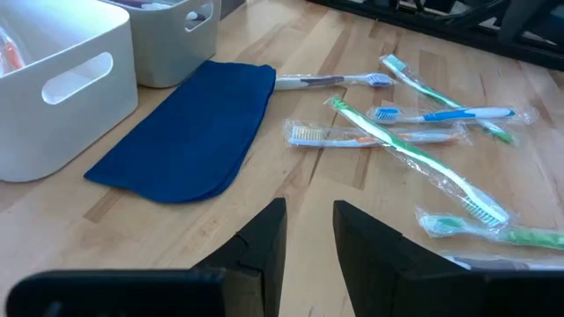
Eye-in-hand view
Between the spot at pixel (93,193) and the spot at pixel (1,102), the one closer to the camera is the spot at pixel (1,102).
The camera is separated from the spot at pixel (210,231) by 7.6 inches.
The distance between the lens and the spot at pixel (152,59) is 10.5 inches.
